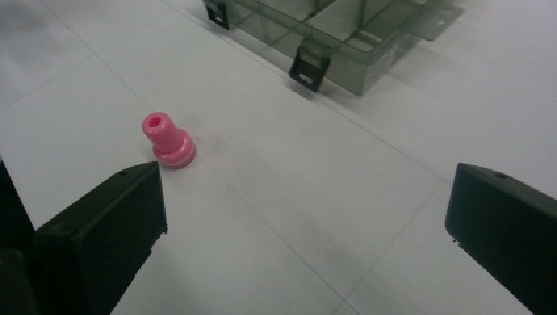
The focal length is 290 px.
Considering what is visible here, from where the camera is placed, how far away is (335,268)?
153 millimetres

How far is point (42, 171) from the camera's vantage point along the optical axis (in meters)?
0.210

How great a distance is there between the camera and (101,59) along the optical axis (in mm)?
271

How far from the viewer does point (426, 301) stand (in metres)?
0.140

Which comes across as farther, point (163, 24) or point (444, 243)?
point (163, 24)

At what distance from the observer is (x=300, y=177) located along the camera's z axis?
183mm

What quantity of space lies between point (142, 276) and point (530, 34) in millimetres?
328

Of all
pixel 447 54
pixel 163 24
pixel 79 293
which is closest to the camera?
pixel 79 293

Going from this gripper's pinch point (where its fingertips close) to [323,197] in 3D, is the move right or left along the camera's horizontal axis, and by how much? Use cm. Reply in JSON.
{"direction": "right", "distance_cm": 1.9}

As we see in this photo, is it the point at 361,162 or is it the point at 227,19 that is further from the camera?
the point at 227,19

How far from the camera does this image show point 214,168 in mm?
194

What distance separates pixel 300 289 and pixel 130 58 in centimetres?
25.0

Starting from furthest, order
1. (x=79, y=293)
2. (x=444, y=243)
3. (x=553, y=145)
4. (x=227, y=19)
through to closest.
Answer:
(x=227, y=19) → (x=553, y=145) → (x=444, y=243) → (x=79, y=293)

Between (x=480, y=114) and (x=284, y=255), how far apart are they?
16.0 centimetres

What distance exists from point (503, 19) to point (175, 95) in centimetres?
28.0

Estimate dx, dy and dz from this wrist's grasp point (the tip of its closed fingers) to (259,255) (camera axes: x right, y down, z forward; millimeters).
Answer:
(-19, 49, 49)

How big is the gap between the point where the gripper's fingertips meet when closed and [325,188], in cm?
6.9

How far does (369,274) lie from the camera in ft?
0.490

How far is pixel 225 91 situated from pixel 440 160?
163 mm

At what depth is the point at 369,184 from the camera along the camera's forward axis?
175mm

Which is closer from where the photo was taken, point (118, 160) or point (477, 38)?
point (118, 160)

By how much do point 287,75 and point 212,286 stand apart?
0.533 ft

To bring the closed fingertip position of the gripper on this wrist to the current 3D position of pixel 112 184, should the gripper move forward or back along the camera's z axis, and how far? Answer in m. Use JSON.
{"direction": "back", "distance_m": 0.036}

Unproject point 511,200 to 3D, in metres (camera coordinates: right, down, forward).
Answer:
(0.057, 0.010, 0.069)

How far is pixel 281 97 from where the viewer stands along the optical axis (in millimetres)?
220

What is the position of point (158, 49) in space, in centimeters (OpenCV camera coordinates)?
(-11.3, -10.2, 26.9)

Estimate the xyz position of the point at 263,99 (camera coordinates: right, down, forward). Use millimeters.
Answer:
(-11, -45, 221)
